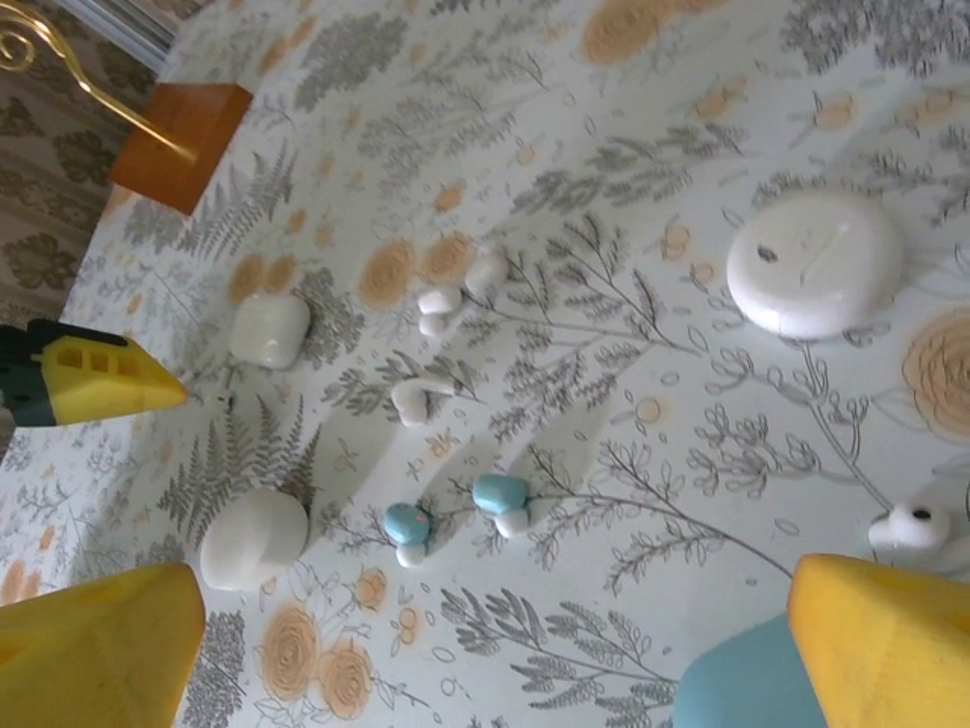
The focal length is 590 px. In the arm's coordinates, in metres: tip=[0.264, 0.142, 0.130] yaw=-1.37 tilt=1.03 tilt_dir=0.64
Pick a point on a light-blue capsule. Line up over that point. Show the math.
Light-blue capsule: at (744, 696)
Where the gripper would land: (715, 614)
Offset right in the image: about 0.011 m
Offset up in the image: about -0.021 m
Image right, in the arm's axes = (cos(yaw), sin(yaw)) = (cos(-1.37), sin(-1.37)) = (0.199, -0.980)
Image up, in the arm's axes = (-sin(yaw), cos(yaw)) = (0.980, 0.199)
Move = offset right * image right + offset up * image up = 0.011 * (0.199, -0.980) + (-0.021) * (0.980, 0.199) = (-0.018, -0.015) m
Goal = tip + move = (0.264, 0.142) + (-0.018, -0.015) = (0.246, 0.127) m
Distance to move = sqrt((-0.018)^2 + (-0.015)^2) = 0.023 m
Lined up before moving (within 0.02 m)? 0.023 >= 0.02, so no
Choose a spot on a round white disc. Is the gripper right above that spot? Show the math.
Round white disc: at (814, 266)
Where the gripper would land: (715, 614)
Offset right in the image: about 0.054 m
Offset up in the image: about 0.093 m
Image right, in the arm's axes = (cos(yaw), sin(yaw)) = (cos(-1.37), sin(-1.37)) = (0.199, -0.980)
Image up, in the arm's axes = (-sin(yaw), cos(yaw)) = (0.980, 0.199)
Move = offset right * image right + offset up * image up = 0.054 * (0.199, -0.980) + 0.093 * (0.980, 0.199) = (0.102, -0.034) m
Goal = tip + move = (0.264, 0.142) + (0.102, -0.034) = (0.366, 0.108) m
Distance to move = sqrt(0.102^2 + (-0.034)^2) = 0.108 m
Lined up (within 0.02 m)? 0.108 >= 0.02, so no
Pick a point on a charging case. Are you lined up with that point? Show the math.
Charging case: at (269, 326)
Where the gripper would land: (715, 614)
Offset right in the image: about -0.218 m
Offset up in the image: about 0.162 m
Image right, in the arm's axes = (cos(yaw), sin(yaw)) = (cos(-1.37), sin(-1.37)) = (0.199, -0.980)
Image up, in the arm's axes = (-sin(yaw), cos(yaw)) = (0.980, 0.199)
Move = offset right * image right + offset up * image up = -0.218 * (0.199, -0.980) + 0.162 * (0.980, 0.199) = (0.115, 0.246) m
Goal = tip + move = (0.264, 0.142) + (0.115, 0.246) = (0.379, 0.388) m
Distance to move = sqrt(0.115^2 + 0.246^2) = 0.272 m
Lined up (within 0.02 m)? 0.272 >= 0.02, so no
